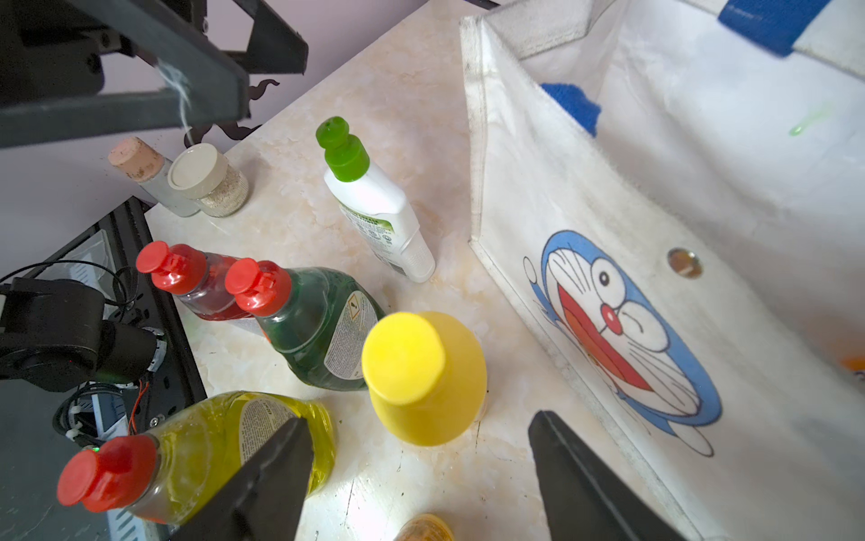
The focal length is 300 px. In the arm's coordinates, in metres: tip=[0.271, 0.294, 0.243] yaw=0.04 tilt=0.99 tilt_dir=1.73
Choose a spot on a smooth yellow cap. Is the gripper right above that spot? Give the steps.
Smooth yellow cap: pixel (403, 348)
Going straight down, the gripper lands at: (434, 435)
Gap right in the picture ≈ -0.005 m
Gap up in the picture ≈ 0.023 m
Picture right, in the arm's axes = (cos(yaw), sin(yaw)) = (cos(0.04), sin(0.04)) = (0.999, 0.040)
Picture up, in the arm's axes = (-sin(yaw), cos(yaw)) = (-0.040, 0.999)
Move = gap right * picture right + gap up * picture up = -0.005 * (0.999, 0.040) + 0.023 * (-0.040, 0.999) = (-0.006, 0.023) m
Target = tip + move = (0.271, 0.294) + (-0.006, 0.023) = (0.265, 0.317) m
Length of the move = sqrt((-0.006)^2 + 0.023^2) = 0.024 m
Lined up (within 0.02 m)? 0.024 >= 0.02, so no
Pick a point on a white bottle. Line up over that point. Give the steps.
White bottle: pixel (374, 201)
Going straight down, the gripper lands at: (434, 435)
Gap right in the picture ≈ -0.055 m
Gap up in the picture ≈ 0.156 m
Picture right, in the arm's axes = (cos(yaw), sin(yaw)) = (cos(0.04), sin(0.04)) = (0.999, 0.040)
Picture up, in the arm's axes = (-sin(yaw), cos(yaw)) = (-0.040, 0.999)
Move = gap right * picture right + gap up * picture up = -0.055 * (0.999, 0.040) + 0.156 * (-0.040, 0.999) = (-0.061, 0.154) m
Target = tip + move = (0.271, 0.294) + (-0.061, 0.154) = (0.210, 0.448) m
Length of the move = sqrt((-0.061)^2 + 0.154^2) = 0.166 m
Lined up already (within 0.02 m)? 0.166 >= 0.02, so no
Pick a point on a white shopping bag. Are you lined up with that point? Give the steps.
White shopping bag: pixel (716, 179)
Going straight down, the gripper lands at: (434, 435)
Gap right in the picture ≈ 0.194 m
Gap up in the picture ≈ 0.150 m
Picture right, in the arm's axes = (cos(yaw), sin(yaw)) = (cos(0.04), sin(0.04)) = (0.999, 0.040)
Picture up, in the arm's axes = (-sin(yaw), cos(yaw)) = (-0.040, 0.999)
Move = gap right * picture right + gap up * picture up = 0.194 * (0.999, 0.040) + 0.150 * (-0.040, 0.999) = (0.188, 0.158) m
Target = tip + move = (0.271, 0.294) + (0.188, 0.158) = (0.459, 0.452) m
Length of the move = sqrt(0.188^2 + 0.158^2) = 0.246 m
Lined up (within 0.02 m)? 0.246 >= 0.02, so no
